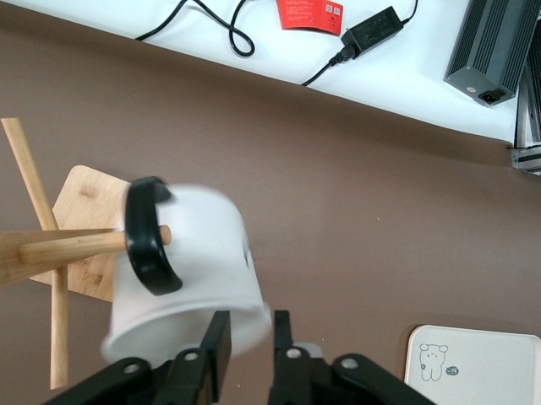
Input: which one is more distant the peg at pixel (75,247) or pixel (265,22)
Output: pixel (265,22)
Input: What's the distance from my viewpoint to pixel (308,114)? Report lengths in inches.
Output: approximately 21.3 inches
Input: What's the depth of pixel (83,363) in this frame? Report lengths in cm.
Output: approximately 43.0 centimetres
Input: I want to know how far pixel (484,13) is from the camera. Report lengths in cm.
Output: approximately 59.6 centimetres
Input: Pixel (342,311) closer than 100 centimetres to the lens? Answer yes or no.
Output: yes
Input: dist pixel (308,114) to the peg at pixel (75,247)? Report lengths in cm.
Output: approximately 44.7 centimetres
